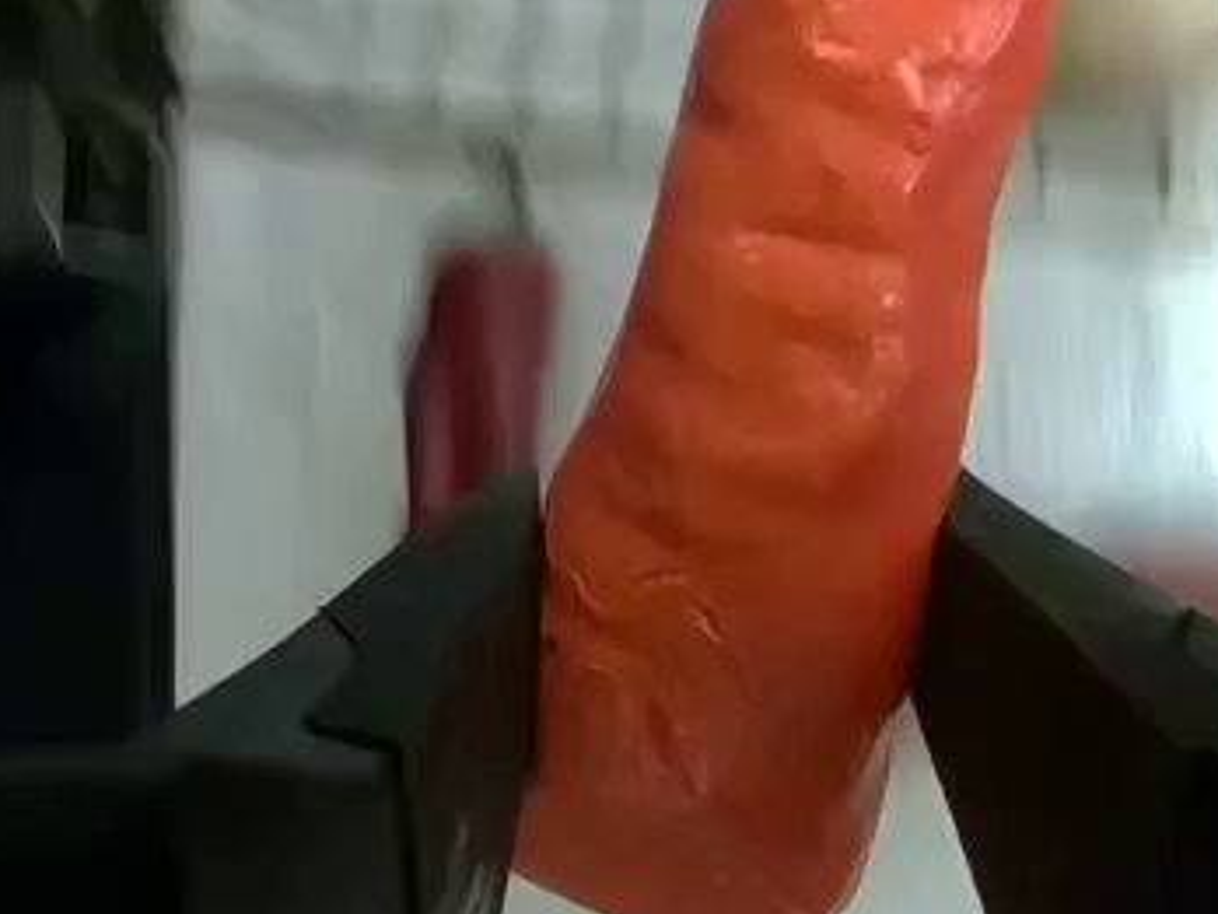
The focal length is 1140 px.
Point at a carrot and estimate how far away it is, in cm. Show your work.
Location: (824, 285)
Opposite edges: (645, 256), (979, 336)
Size in the image = √((979 − 645)² + (336 − 256)²) = 343 px
Physical size ≈ 2.8 cm
Distance from the camera = focal length × physical size / size in the image = 1140 × 2.8 / 343 = 9.3 cm
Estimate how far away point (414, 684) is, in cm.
6.6
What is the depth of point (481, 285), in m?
0.282
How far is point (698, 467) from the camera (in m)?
0.091
